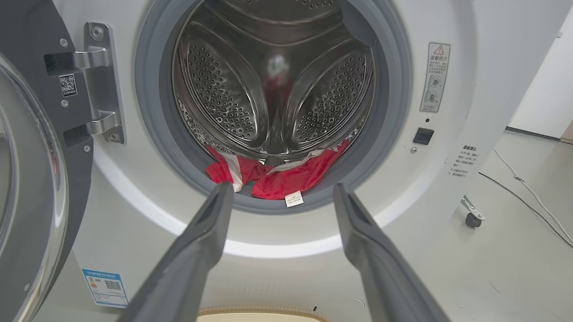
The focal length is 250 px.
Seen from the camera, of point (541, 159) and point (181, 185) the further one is point (541, 159).
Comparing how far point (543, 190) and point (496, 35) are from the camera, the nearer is point (496, 35).
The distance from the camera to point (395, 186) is 329 millimetres.
